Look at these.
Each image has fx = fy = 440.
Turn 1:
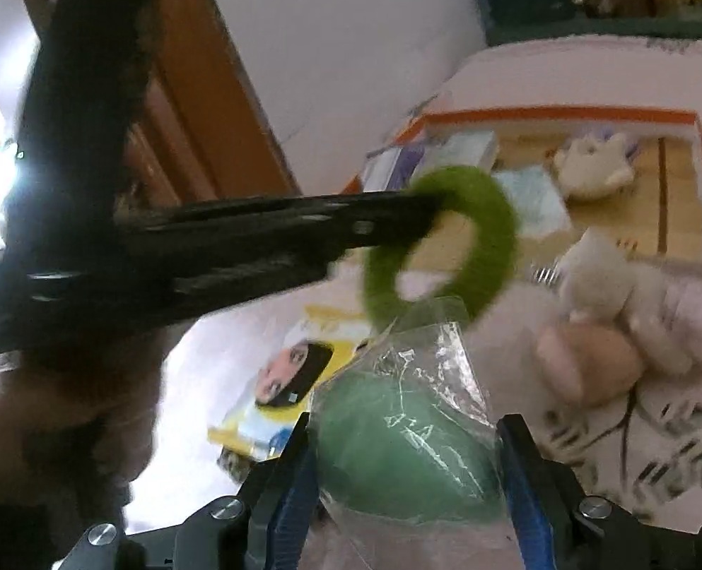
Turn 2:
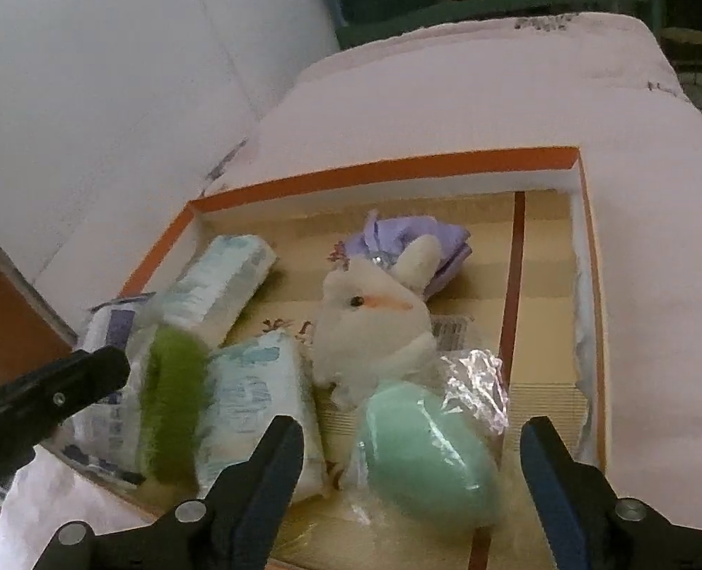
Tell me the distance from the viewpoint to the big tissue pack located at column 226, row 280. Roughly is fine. 24cm
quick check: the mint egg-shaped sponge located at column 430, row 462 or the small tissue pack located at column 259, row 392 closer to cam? the mint egg-shaped sponge
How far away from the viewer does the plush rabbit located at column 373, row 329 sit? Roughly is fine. 16cm
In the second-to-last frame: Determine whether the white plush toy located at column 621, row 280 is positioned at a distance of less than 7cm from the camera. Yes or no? no
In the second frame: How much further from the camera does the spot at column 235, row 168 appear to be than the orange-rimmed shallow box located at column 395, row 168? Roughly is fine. 20cm
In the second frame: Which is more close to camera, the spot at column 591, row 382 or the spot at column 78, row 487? the spot at column 591, row 382
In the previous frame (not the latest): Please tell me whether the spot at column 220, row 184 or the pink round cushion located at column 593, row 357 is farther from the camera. the spot at column 220, row 184
